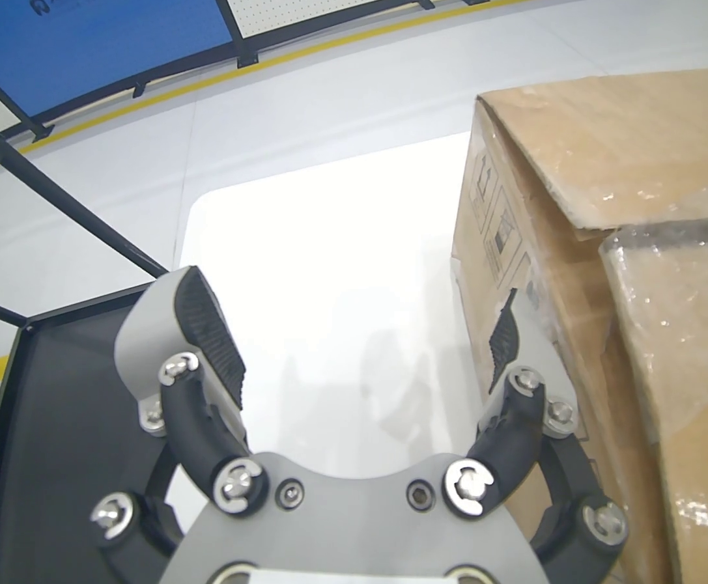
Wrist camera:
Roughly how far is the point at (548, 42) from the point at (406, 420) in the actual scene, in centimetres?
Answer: roughly 208.5 centimetres
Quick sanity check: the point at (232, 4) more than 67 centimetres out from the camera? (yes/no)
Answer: Yes.
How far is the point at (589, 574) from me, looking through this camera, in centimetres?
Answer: Depth: 6.8 centimetres.
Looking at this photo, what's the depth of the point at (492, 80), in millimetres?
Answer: It's roughly 1383 millimetres from the lens.
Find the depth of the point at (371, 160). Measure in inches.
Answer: I'd estimate 15.0 inches.
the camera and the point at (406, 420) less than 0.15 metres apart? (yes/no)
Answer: No.
